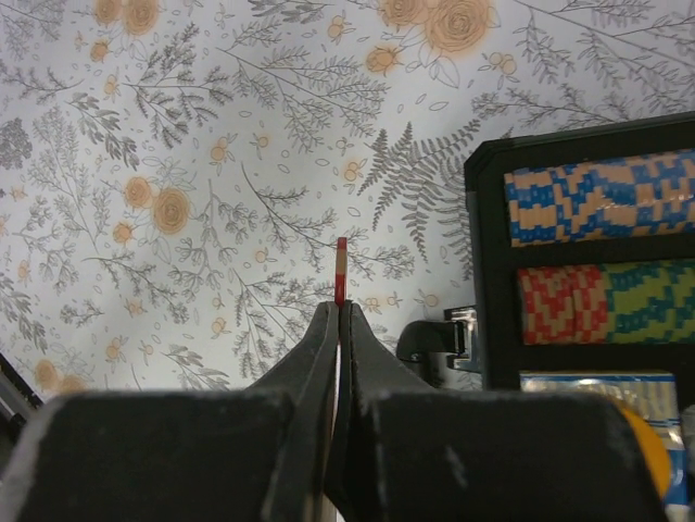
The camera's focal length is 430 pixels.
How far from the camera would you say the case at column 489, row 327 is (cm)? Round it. approximately 22 centimeters
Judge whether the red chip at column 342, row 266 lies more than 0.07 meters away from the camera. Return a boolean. true
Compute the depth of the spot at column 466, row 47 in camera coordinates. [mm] approximately 283 millimeters
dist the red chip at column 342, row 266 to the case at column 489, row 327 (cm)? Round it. approximately 12 centimeters
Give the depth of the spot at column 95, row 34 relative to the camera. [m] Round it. approximately 0.39 meters
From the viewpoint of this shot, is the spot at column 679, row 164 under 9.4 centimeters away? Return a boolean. false
